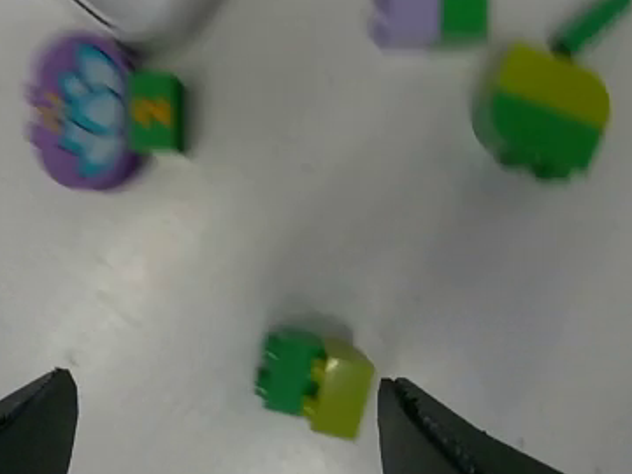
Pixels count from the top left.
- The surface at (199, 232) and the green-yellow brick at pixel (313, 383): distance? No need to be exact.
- 87 mm
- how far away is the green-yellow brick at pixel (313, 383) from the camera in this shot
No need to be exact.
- 282 mm
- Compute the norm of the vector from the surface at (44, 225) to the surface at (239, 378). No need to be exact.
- 115 mm
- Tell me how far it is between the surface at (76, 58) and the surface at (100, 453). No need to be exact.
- 179 mm
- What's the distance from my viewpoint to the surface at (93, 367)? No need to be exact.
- 312 mm
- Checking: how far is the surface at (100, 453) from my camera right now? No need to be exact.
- 313 mm
